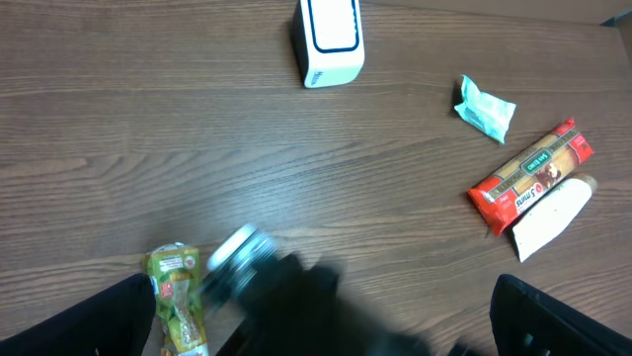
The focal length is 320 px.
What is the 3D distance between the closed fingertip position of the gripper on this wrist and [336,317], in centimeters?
5.8

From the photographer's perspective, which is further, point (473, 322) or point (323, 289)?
point (473, 322)

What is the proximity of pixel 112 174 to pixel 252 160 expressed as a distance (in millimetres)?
175

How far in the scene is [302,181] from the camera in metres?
0.469

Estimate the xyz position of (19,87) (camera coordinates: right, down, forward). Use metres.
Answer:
(-0.363, -0.111, 0.386)

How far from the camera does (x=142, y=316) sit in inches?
3.51

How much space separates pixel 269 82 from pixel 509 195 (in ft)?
1.419

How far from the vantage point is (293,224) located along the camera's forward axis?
452 millimetres

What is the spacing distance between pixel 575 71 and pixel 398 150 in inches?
20.33

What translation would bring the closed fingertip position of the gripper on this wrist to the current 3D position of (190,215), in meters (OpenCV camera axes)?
(-0.164, 0.013, 0.319)

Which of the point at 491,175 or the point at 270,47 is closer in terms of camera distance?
the point at 270,47

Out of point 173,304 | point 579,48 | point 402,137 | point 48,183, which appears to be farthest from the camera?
point 579,48

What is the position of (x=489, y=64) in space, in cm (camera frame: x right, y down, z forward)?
(34.2, -22.7, 63.3)

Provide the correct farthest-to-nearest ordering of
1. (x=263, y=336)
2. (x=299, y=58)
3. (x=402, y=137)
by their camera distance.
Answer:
(x=402, y=137) > (x=299, y=58) > (x=263, y=336)

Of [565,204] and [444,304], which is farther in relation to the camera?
[565,204]

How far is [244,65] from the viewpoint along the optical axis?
1.568ft

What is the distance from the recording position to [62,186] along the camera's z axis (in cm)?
37.9

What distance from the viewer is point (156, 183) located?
410 millimetres

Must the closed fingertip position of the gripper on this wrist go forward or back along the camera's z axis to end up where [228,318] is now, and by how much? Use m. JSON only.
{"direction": "forward", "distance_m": 0.308}

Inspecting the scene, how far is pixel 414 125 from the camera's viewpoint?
549mm

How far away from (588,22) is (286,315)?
98.5 cm

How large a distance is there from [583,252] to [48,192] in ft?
2.843

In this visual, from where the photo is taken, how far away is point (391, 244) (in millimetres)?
491

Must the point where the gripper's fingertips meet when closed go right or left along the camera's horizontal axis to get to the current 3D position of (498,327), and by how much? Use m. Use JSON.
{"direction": "right", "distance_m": 0.049}

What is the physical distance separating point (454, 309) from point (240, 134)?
42.3cm

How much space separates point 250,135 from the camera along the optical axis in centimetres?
45.9

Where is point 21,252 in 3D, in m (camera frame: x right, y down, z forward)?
(-0.331, 0.082, 0.355)
